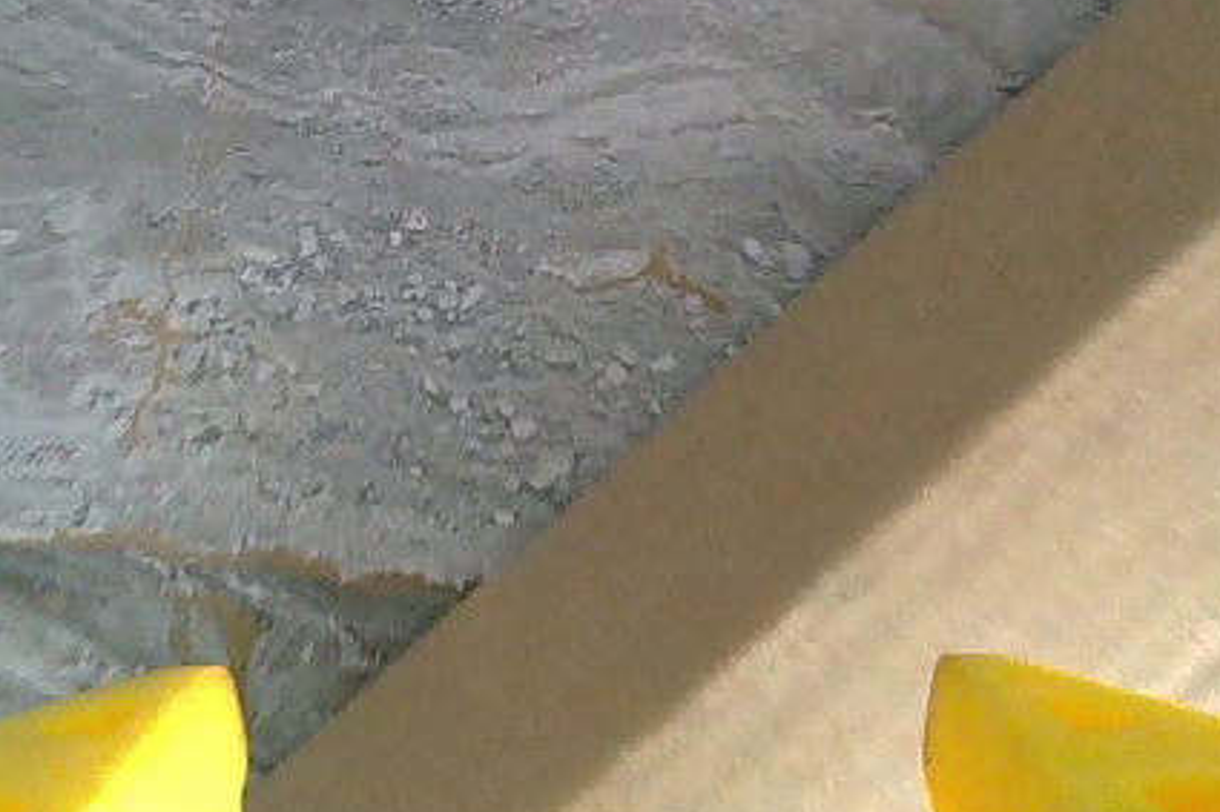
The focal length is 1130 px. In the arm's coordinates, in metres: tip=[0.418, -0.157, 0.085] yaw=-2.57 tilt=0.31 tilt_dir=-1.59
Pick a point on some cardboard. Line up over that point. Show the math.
Cardboard: at (1118, 414)
Spot straight below the gripper: (497, 467)
Offset right in the image ≈ 0.056 m
Offset up in the image ≈ 0.020 m
Image right, in the arm's axes = (cos(yaw), sin(yaw)) = (cos(-2.57), sin(-2.57)) = (-0.841, -0.541)
Image up, in the arm's axes = (-sin(yaw), cos(yaw)) = (0.541, -0.841)
Move = offset right · image right + offset up · image up = 0.056 · (-0.841, -0.541) + 0.020 · (0.541, -0.841) = (-0.036, -0.047) m
Target = tip + move = (0.418, -0.157) + (-0.036, -0.047) = (0.382, -0.204) m
Length of the move = √((-0.036)² + (-0.047)²) = 0.059 m
Lined up to begin with (within 0.02 m)? 0.059 ≥ 0.02, so no
